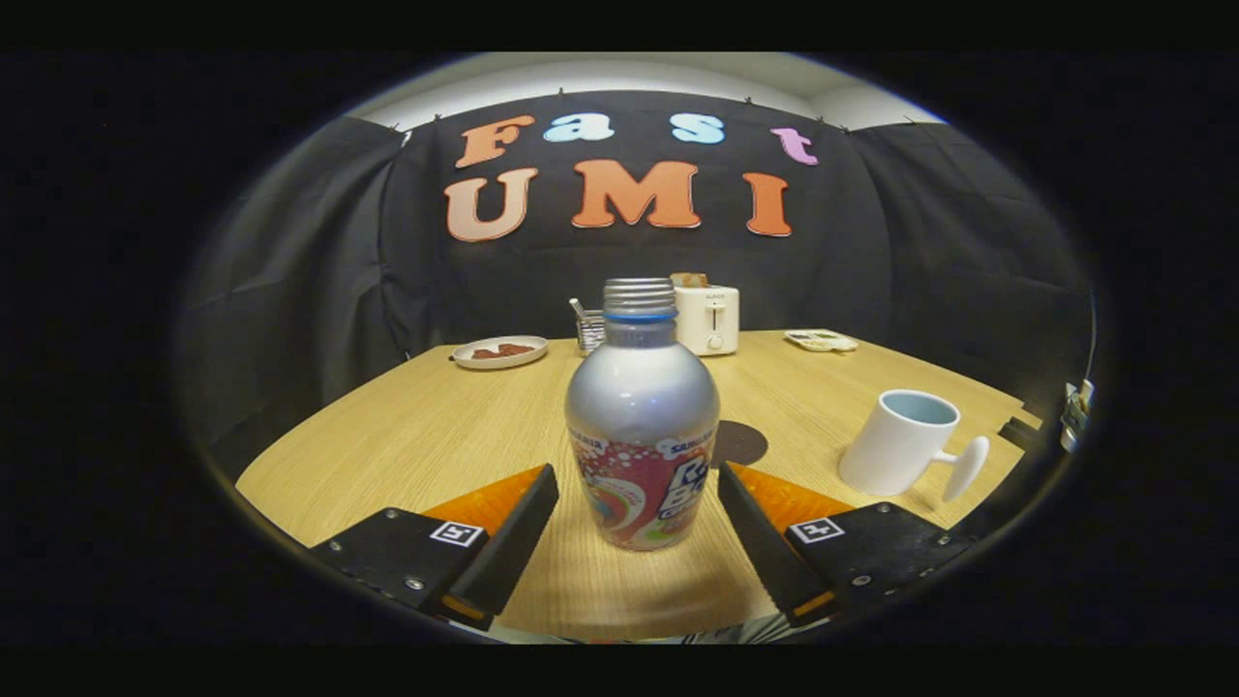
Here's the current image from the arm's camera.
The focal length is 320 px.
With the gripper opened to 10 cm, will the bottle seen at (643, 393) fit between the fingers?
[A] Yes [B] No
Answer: [A]
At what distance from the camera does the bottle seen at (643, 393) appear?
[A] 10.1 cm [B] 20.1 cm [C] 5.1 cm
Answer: [A]
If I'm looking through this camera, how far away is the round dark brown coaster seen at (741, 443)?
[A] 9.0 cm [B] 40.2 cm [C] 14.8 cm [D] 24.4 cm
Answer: [D]
